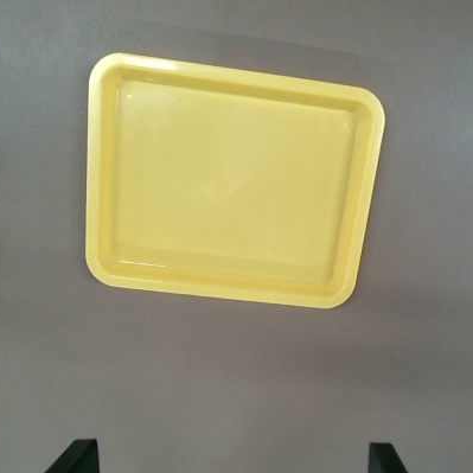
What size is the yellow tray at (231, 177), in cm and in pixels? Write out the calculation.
Real span: about 33.0 cm
Opposite edges: (88, 166), (368, 203)
Span in the image = sqrt((368 - 88)^2 + (203 - 166)^2) = 282 px
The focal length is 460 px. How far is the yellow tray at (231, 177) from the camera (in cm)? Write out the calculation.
Depth = focal length * real span / span in the image = 460 * 33.0 / 282 = 53.8 cm
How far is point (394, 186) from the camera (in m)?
0.57
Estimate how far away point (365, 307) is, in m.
0.61
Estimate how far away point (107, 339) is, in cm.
61.1
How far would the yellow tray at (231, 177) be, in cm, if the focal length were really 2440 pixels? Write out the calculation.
Depth = focal length * real span / span in the image = 2440 * 33.0 / 282 = 285.5 cm
